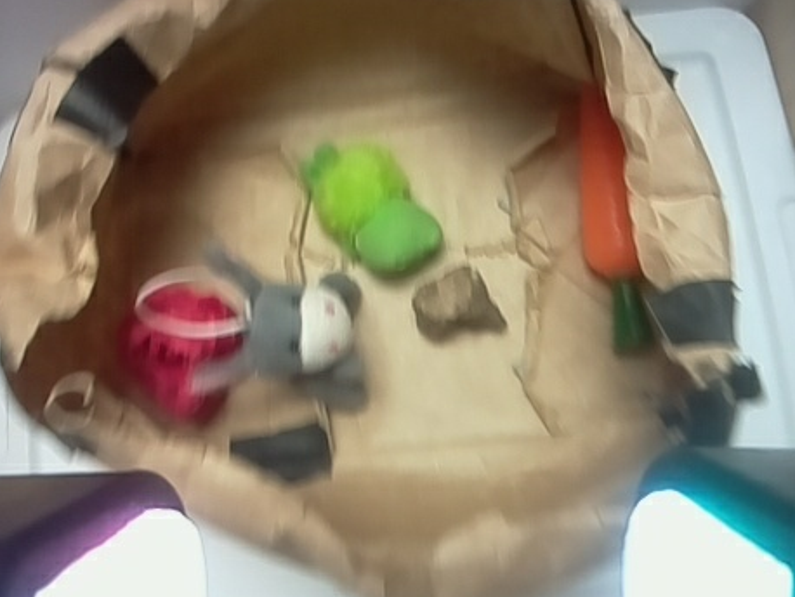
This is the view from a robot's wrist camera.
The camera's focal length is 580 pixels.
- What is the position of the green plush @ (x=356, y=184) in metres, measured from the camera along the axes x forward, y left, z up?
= [0.259, 0.015, 0.054]
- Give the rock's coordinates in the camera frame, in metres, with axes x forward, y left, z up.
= [0.251, -0.028, 0.000]
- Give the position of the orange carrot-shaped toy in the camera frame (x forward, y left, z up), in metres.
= [0.244, -0.094, 0.035]
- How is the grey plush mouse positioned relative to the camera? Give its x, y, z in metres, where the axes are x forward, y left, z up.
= [0.219, 0.034, -0.014]
